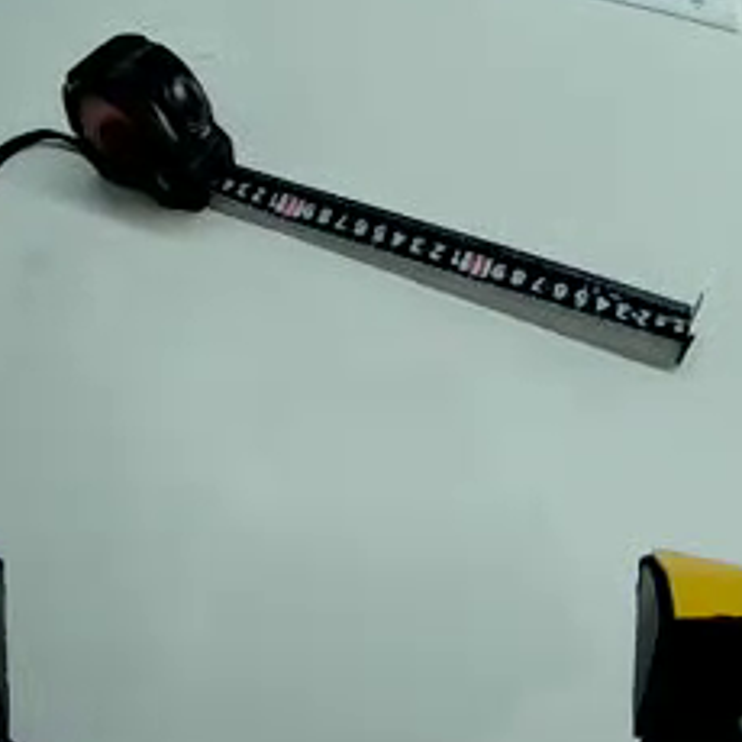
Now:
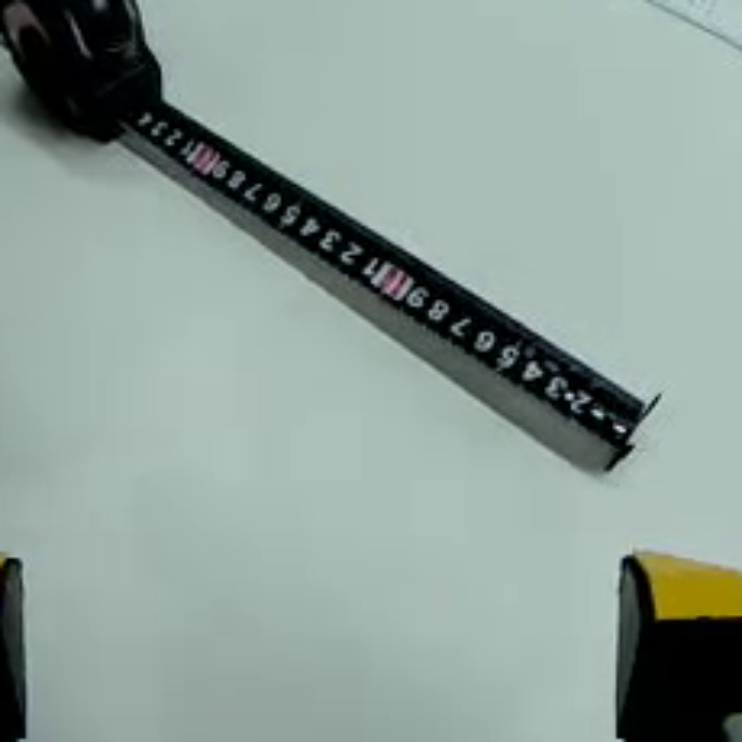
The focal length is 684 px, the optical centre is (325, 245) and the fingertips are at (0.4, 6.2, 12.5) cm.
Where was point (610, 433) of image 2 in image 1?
[673, 333]
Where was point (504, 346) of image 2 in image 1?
[576, 291]
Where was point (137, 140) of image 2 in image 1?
[226, 202]
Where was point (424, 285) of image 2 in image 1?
[501, 261]
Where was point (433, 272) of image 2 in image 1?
[506, 249]
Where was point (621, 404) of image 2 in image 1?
[675, 310]
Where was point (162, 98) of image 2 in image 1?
[236, 163]
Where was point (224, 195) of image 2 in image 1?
[317, 230]
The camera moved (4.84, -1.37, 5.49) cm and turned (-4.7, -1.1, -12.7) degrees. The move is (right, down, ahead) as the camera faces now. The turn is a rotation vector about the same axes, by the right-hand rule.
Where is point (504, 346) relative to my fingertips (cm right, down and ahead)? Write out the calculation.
Same point in image 1: (576, 291)
Lens distortion: too large to triangulate
Depth by eye: about 22.9 cm
Right of the camera: about 6.2 cm
Down from the camera: about 3.5 cm
Offset = (right, down, depth) - fingertips = (6.2, 3.5, 22.9) - (0.4, 6.2, 12.5) = (5.8, -2.7, 10.4) cm
Would the fingertips close on that exact spot? no
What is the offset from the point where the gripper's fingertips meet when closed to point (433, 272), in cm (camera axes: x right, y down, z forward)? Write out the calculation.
Same point in image 1: (506, 249)
Lens distortion: small
Corrected for the turn = (506, 249) rotated by (4.7, 1.1, 12.7) degrees = (521, 235)
Parallax in x = 521 - 433 = 88 px
Pixels from centre = 521 - 325 = 196 px
Depth = (focal length * move right - pixels from centre * move ahead) / parallax = (684 * 4.84 - 196 * 5.49) / 88 = (3310.56 - 1076.04) / 88 = 2234.52 / 88 = 25.4 cm
Right of the camera = (x - centre x) * depth / focal length = (433 - 325) * 25.4 / 684 = 4.0 cm
Down from the camera = (y - centre y) * depth / focal length = (272 - 245) * 25.4 / 684 = 1.0 cm
Offset = (right, down, depth) - fingertips = (4.0, 1.0, 25.4) - (0.4, 6.2, 12.5) = (3.6, -5.2, 12.9) cm
Would the fingertips close on that exact spot? no
